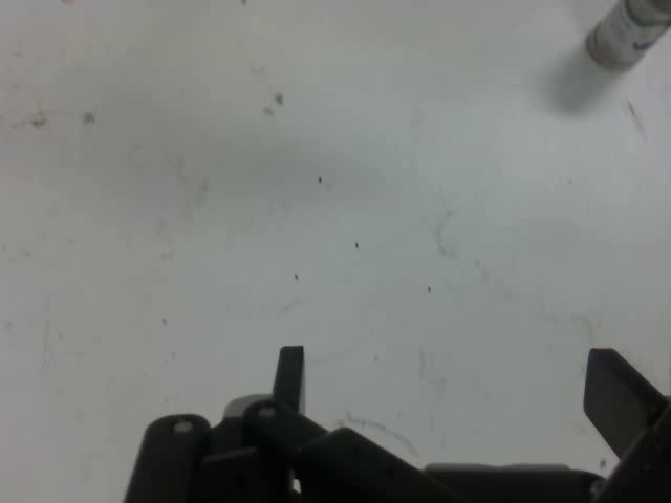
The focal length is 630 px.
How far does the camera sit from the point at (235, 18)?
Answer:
Approximately 444 mm
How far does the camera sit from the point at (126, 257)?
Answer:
Approximately 417 mm
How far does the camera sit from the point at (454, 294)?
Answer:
Approximately 411 mm
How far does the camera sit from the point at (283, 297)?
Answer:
Approximately 412 mm
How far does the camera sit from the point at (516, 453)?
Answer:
Approximately 395 mm
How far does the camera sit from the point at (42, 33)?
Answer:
Approximately 444 mm
